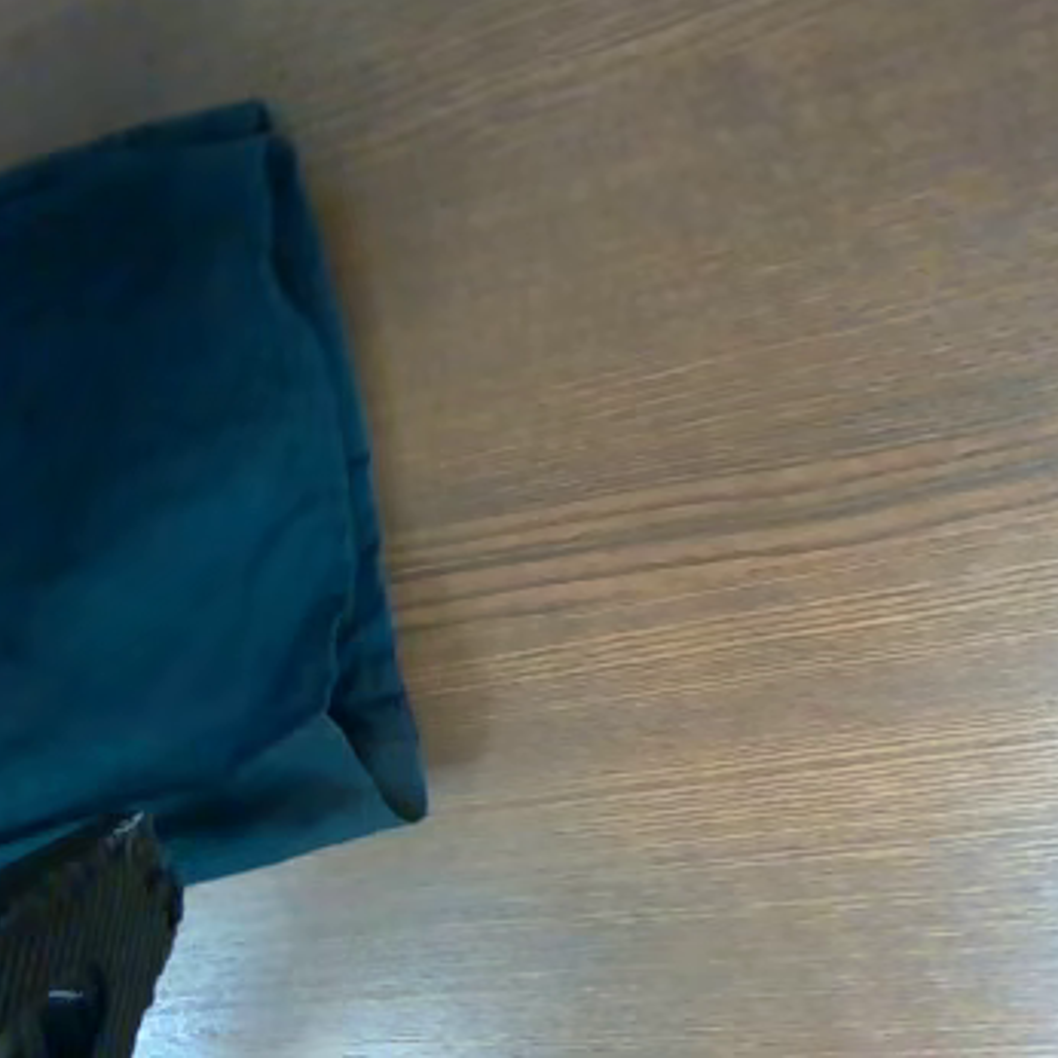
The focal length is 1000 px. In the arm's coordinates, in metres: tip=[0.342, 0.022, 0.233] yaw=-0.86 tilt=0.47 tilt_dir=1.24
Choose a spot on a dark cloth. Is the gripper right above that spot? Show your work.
Dark cloth: at (29, 616)
Spot straight below the gripper: (816, 592)
Error right in the image ≈ -0.306 m
Error up in the image ≈ -0.018 m
Image right, in the arm's axes = (cos(yaw), sin(yaw)) = (cos(-0.86), sin(-0.86)) = (0.652, -0.758)
Image up, in the arm's axes = (-sin(yaw), cos(yaw)) = (0.758, 0.652)
Move = error right × image right + error up × image up = -0.306 × (0.652, -0.758) + (-0.018) × (0.758, 0.652) = (-0.213, 0.220) m
Goal = tip + move = (0.342, 0.022) + (-0.213, 0.220) = (0.129, 0.242) m
Distance to move = √((-0.213)² + 0.220²) = 0.306 m
Lined up (within 0.02 m)? 0.306 ≥ 0.02, so no
